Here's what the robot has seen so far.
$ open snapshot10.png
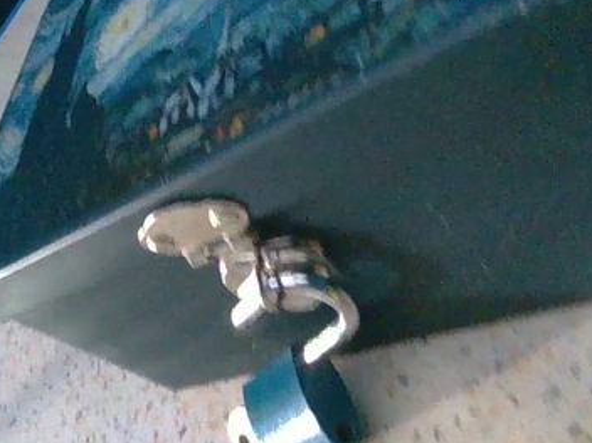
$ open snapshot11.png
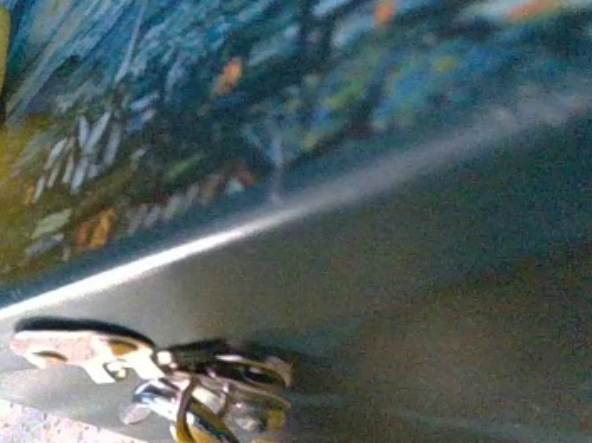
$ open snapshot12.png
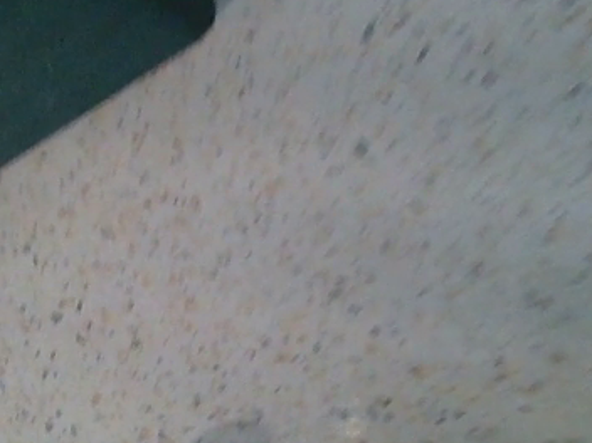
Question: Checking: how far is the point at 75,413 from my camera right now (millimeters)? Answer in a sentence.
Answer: It's 199 millimetres away.

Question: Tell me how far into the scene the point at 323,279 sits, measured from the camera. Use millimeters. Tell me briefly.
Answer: Somewhere near 175 millimetres.

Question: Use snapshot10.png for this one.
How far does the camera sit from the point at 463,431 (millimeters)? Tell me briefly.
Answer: 133 millimetres or so.

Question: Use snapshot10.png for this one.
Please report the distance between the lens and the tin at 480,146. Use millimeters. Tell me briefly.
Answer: Depth: 93 millimetres.

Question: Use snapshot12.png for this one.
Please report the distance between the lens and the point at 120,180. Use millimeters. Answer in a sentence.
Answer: The camera is 202 millimetres from the point at 120,180.

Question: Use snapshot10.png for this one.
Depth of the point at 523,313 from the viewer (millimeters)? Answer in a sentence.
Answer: I'd estimate 136 millimetres.

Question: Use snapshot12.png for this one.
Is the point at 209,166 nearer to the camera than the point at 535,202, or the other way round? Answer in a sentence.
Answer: The point at 535,202 sits closer.

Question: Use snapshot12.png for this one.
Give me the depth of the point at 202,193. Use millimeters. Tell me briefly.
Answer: Approximately 191 millimetres.

